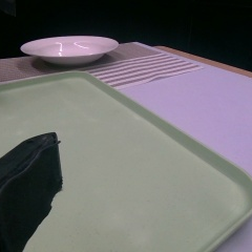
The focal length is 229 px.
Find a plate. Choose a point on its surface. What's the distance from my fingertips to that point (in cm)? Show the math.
Where the fingertips would meet: pixel (164, 139), depth: about 11.2 cm
Plate: pixel (69, 48), depth: about 57.3 cm
Forward = object depth - fingertip depth = 57.3 - 11.2 = 46.1 cm
Right of the fingertips: about -20.2 cm
Down from the fingertips: about -20.0 cm
Straight-line distance = sqrt(forward^2 + right^2 + down^2) = sqrt(46.1^2 + (-20.2)^2 + (-20.0)^2) = 54.2 cm
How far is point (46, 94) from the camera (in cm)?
35.9
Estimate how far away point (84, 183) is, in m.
0.198
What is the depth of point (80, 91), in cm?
36.9
